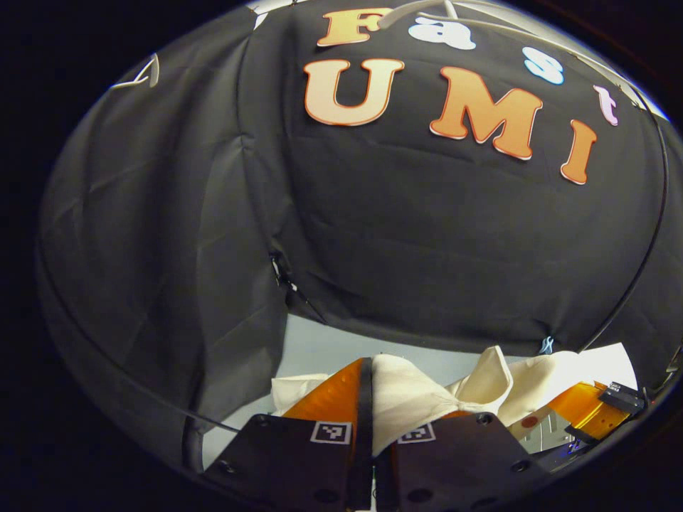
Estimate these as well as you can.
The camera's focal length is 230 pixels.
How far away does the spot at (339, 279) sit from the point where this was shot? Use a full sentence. From the lens, the spot at (339, 279) is about 39.9 inches away.
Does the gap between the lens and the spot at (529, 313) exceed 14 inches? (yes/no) Yes
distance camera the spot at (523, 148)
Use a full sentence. In camera coordinates, the spot at (523, 148) has a depth of 16.4 inches.
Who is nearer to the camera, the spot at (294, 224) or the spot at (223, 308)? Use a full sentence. Looking at the spot at (294, 224) and the spot at (223, 308), the camera sits closer to the spot at (223, 308).
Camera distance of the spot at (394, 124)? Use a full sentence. From the viewpoint of this photo, the spot at (394, 124) is 21.0 inches away.
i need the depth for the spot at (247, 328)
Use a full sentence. The range from the camera to the spot at (247, 328) is 34.7 inches.
